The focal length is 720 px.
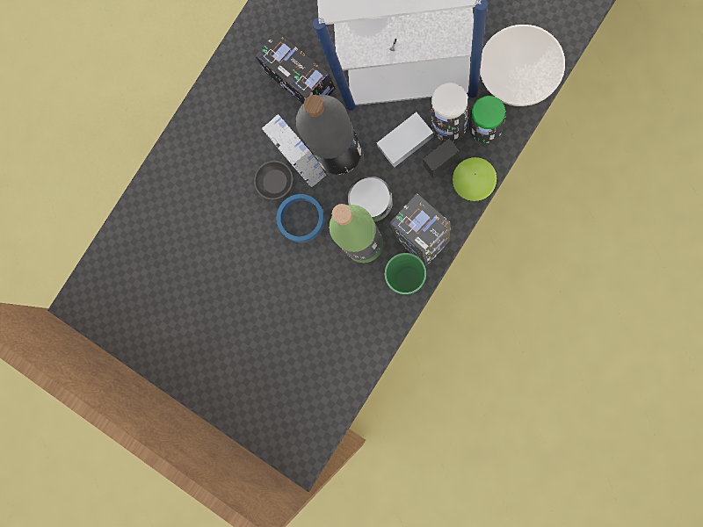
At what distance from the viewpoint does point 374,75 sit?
1436 millimetres

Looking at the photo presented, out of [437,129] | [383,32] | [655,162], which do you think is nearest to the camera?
[383,32]

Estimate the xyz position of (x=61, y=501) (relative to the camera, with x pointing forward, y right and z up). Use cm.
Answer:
(234.9, -94.7, -77.5)

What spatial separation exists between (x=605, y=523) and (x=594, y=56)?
56.63 inches

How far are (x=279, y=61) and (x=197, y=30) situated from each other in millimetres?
1256

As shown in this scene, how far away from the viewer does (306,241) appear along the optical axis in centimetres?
141.6

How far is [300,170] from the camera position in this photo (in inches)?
51.58

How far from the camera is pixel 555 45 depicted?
1.354 m

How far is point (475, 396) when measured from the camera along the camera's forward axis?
7.279 ft

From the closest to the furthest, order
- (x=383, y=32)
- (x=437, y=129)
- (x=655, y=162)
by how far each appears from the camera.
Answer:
1. (x=383, y=32)
2. (x=437, y=129)
3. (x=655, y=162)

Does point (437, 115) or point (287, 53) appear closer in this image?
point (437, 115)

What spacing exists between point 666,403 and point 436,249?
1.231 metres

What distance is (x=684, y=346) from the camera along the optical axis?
2.157 metres

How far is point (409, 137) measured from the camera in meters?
1.388

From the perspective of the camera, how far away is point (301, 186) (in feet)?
4.704

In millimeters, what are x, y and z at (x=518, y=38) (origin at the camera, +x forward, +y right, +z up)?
(1387, 322, 434)

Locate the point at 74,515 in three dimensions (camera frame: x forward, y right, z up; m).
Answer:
(2.338, -0.899, -0.817)

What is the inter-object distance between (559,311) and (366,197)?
1.074 m

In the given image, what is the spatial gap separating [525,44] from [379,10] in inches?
17.23

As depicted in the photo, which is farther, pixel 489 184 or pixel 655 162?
pixel 655 162

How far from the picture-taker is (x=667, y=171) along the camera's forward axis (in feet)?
7.311

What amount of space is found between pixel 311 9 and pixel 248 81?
0.646 feet
